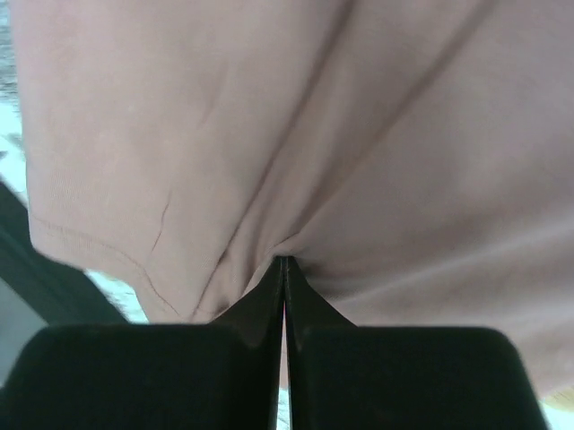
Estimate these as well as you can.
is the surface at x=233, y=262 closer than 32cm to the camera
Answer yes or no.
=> Yes.
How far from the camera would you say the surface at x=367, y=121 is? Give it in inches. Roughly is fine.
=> 4in.
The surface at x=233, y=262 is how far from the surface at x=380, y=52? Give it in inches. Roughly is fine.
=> 4in.
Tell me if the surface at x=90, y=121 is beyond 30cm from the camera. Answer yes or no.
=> No.
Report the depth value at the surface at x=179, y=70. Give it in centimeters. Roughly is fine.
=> 11cm.
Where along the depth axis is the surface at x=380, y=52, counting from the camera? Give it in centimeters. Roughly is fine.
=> 9cm.
